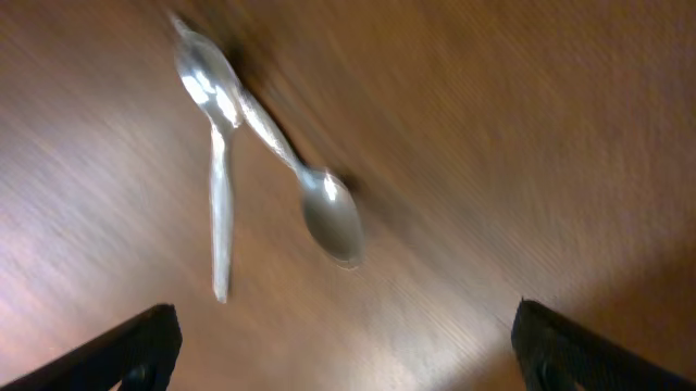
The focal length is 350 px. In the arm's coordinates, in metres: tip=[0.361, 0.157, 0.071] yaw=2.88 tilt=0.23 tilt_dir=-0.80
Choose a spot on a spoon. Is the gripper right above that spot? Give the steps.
Spoon: at (209, 77)
Spot straight below the gripper: (380, 213)
Gap right in the image ≈ -0.077 m
Gap up in the image ≈ 0.060 m
Image right, in the arm's axes = (cos(yaw), sin(yaw)) = (cos(2.88), sin(2.88)) = (-0.966, 0.259)
Image up, in the arm's axes = (-sin(yaw), cos(yaw)) = (-0.259, -0.966)
Move = gap right × image right + gap up × image up = -0.077 × (-0.966, 0.259) + 0.060 × (-0.259, -0.966) = (0.059, -0.078) m
Target = tip + move = (0.361, 0.157) + (0.059, -0.078) = (0.420, 0.079) m
Distance to move = √(0.059² + (-0.078)²) = 0.098 m
Lined up (within 0.02 m)? 0.098 ≥ 0.02, so no
